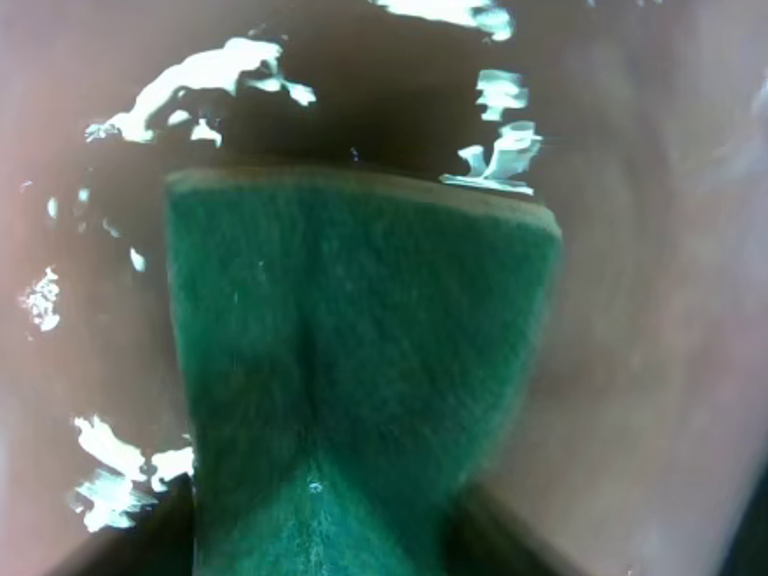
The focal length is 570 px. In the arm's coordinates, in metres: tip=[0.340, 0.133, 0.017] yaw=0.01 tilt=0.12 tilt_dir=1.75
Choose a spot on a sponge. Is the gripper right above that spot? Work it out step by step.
Sponge: pixel (358, 278)
Where the gripper would land: (314, 498)
Offset right in the picture ≈ 0.006 m
Offset up in the picture ≈ 0.039 m
Picture right, in the arm's axes = (cos(yaw), sin(yaw)) = (cos(0.01), sin(0.01)) = (1.000, 0.010)
Picture up, in the arm's axes = (-sin(yaw), cos(yaw)) = (-0.010, 1.000)
Move = offset right * picture right + offset up * picture up = 0.006 * (1.000, 0.010) + 0.039 * (-0.010, 1.000) = (0.006, 0.039) m
Target = tip + move = (0.340, 0.133) + (0.006, 0.039) = (0.346, 0.172) m
Length of the move = sqrt(0.006^2 + 0.039^2) = 0.039 m
Lined up (within 0.02 m)? 0.039 >= 0.02, so no
